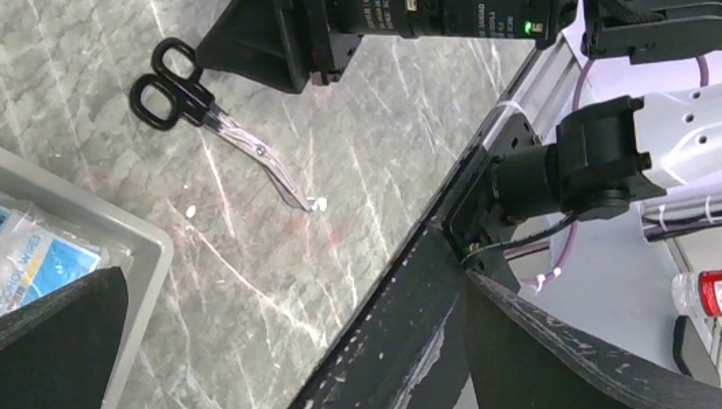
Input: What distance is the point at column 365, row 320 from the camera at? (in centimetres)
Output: 43.3 cm
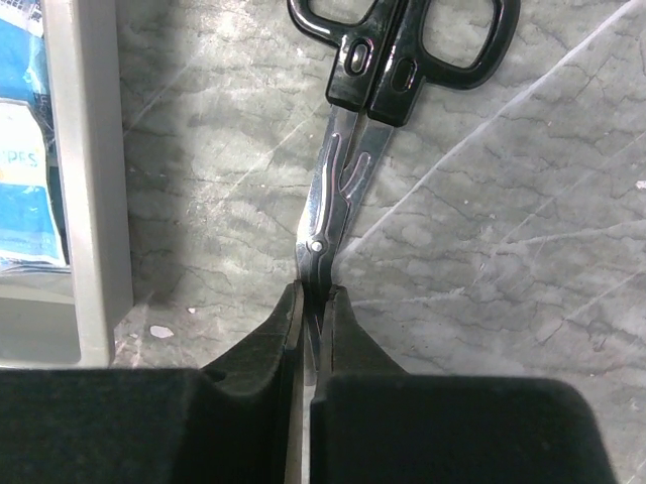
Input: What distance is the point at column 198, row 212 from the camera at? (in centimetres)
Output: 14.6 cm
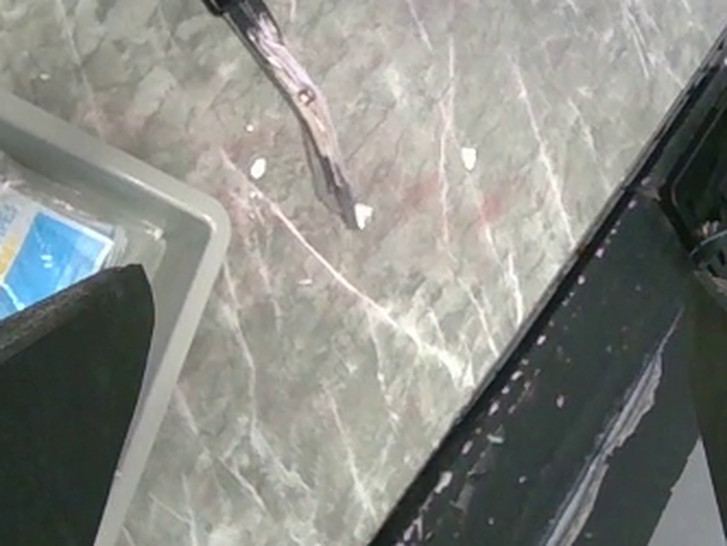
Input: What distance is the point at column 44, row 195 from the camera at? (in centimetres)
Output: 29.7 cm
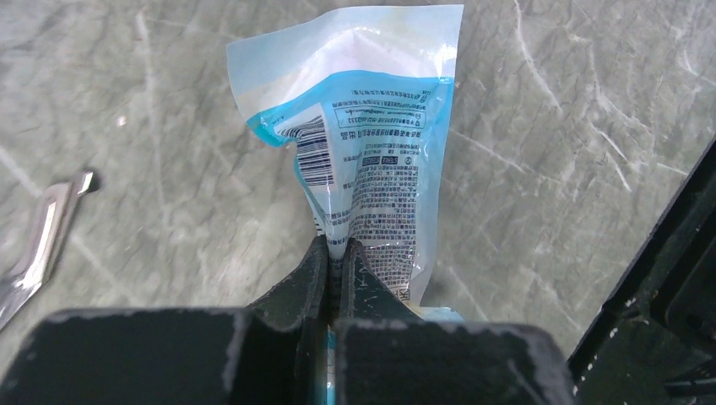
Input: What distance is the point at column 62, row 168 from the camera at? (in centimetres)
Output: 15.9 cm
